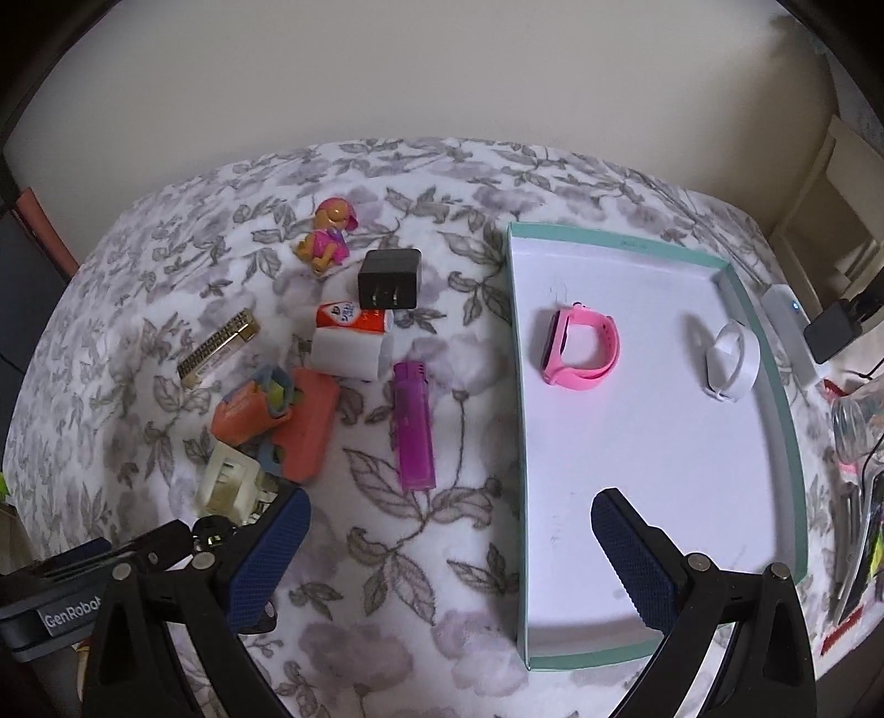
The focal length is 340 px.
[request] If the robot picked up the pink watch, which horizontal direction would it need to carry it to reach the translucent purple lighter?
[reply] Left
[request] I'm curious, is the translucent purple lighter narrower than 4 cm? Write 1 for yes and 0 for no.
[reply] 1
